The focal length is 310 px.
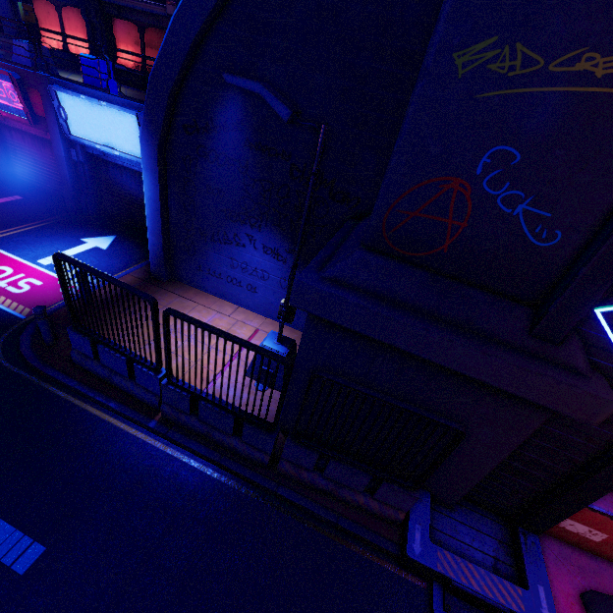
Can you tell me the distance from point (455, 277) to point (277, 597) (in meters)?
5.61

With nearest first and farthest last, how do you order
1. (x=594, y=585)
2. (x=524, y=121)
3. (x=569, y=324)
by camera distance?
(x=524, y=121) < (x=569, y=324) < (x=594, y=585)

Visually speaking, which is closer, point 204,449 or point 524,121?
point 524,121

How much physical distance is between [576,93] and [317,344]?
14.4 feet

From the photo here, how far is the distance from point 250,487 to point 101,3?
21242 mm

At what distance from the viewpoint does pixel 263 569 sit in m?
5.14

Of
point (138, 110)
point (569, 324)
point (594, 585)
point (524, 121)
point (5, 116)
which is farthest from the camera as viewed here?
point (5, 116)

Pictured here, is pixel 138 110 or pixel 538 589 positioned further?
pixel 138 110

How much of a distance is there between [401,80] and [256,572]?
9055 millimetres

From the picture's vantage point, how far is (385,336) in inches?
179

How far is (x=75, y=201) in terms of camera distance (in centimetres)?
1287

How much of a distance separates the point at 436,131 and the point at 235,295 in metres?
7.62

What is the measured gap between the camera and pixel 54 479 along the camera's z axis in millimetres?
5522

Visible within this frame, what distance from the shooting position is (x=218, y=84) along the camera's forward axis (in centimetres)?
718

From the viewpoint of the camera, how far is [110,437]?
6294 mm

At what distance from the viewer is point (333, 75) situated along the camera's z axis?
6.33 meters

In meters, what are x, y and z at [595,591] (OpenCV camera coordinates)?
(5.01, 4.94, 5.44)

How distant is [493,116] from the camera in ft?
11.5

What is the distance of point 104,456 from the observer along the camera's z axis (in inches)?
236

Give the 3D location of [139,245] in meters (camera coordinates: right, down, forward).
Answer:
(-6.60, -2.42, 12.39)

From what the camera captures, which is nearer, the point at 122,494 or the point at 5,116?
the point at 122,494

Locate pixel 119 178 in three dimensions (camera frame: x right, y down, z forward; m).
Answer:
(-7.47, -5.12, 12.56)

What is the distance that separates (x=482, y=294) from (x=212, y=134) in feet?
23.4
